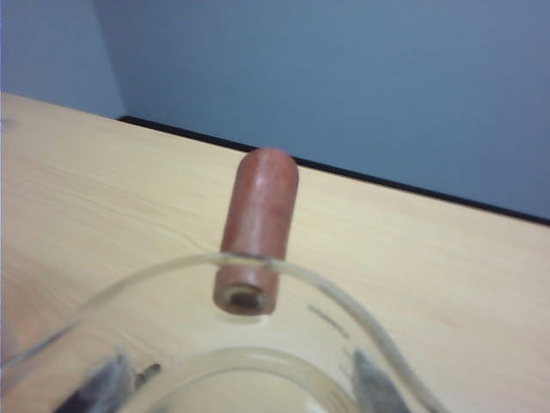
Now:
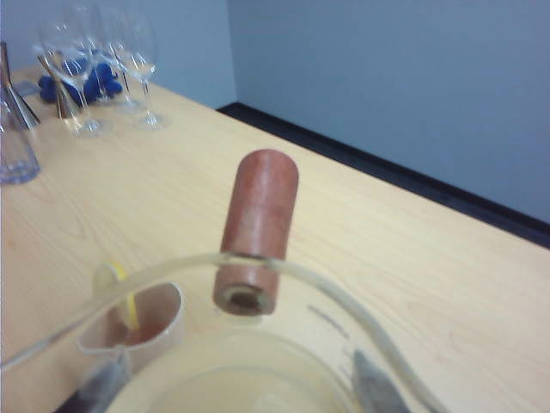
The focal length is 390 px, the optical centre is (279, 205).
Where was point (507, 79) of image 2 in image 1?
[368, 64]
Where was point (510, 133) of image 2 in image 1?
[380, 113]
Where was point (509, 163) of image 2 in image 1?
[384, 140]
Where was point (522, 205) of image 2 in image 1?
[402, 176]
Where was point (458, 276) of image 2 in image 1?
[297, 217]
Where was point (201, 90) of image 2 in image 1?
[84, 107]
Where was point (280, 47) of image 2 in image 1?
[161, 56]
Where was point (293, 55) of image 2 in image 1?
[175, 62]
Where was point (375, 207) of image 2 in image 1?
[228, 173]
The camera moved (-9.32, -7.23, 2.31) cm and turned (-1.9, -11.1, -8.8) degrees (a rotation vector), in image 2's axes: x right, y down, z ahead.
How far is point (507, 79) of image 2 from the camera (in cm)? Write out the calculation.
In image 1: (368, 64)
Lens distortion: small
With the camera's turn undone = (368, 64) rotated by (1.9, 11.1, 8.8) degrees = (478, 61)
Shift in x = 478 − 507 = -29 px
Pixels from centre = 478 − 279 = 199 px
Depth = (focal length × move right − pixels from centre × move ahead) / shift = (390 × (-9.32) − 199 × 2.31) / (-29) = (-3634.8 − 459.69) / (-29) = -4094.49 / (-29) = 141.2 cm
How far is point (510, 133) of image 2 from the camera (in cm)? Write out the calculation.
In image 1: (380, 113)
Lens distortion: small
With the camera's turn undone = (380, 113) rotated by (1.9, 11.1, 8.8) degrees = (483, 116)
Shift in x = 483 − 510 = -27 px
Pixels from centre = 483 − 279 = 204 px
Depth = (focal length × move right − pixels from centre × move ahead) / shift = (390 × (-9.32) − 204 × 2.31) / (-27) = (-3634.8 − 471.24) / (-27) = -4106.04 / (-27) = 152.1 cm
